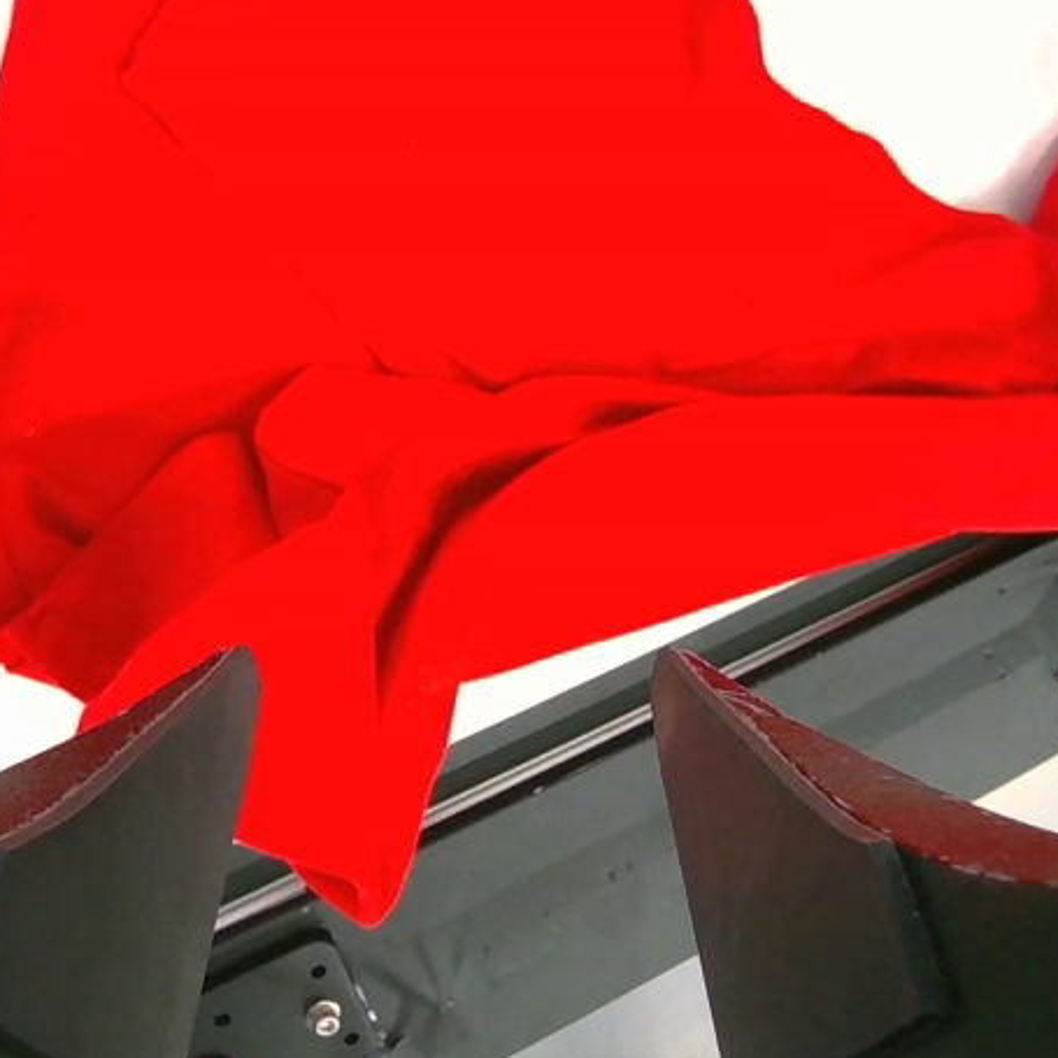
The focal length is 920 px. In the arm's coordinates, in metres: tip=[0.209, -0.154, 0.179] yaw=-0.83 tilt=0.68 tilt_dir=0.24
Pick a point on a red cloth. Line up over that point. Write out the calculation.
Red cloth: pixel (363, 808)
Spot straight below the gripper: (329, 532)
Offset right in the image ≈ -0.003 m
Offset up in the image ≈ -0.058 m
Image right, in the arm's axes = (cos(yaw), sin(yaw)) = (cos(-0.83), sin(-0.83)) = (0.675, -0.738)
Image up, in the arm's axes = (-sin(yaw), cos(yaw)) = (0.738, 0.675)
Move = offset right × image right + offset up × image up = -0.003 × (0.675, -0.738) + (-0.058) × (0.738, 0.675) = (-0.045, -0.037) m
Goal = tip + move = (0.209, -0.154) + (-0.045, -0.037) = (0.164, -0.191) m
Distance to move = √((-0.045)² + (-0.037)²) = 0.058 m
Lined up before the move (within 0.02 m)? 0.058 ≥ 0.02, so no
